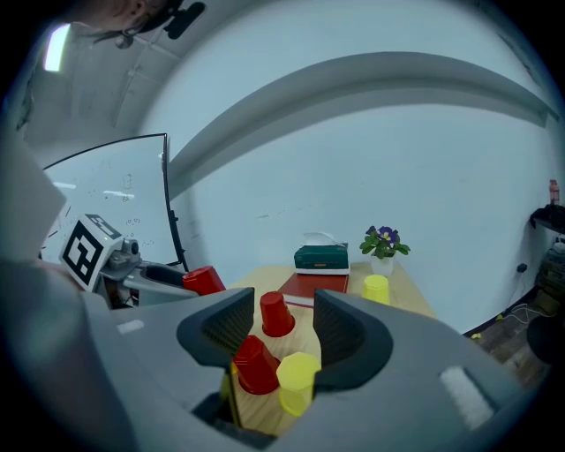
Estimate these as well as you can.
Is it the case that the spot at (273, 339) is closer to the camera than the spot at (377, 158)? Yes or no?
yes
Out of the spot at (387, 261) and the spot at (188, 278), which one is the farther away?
the spot at (387, 261)
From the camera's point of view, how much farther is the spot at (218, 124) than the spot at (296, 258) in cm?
12.5 cm
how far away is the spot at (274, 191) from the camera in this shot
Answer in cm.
58.5 cm
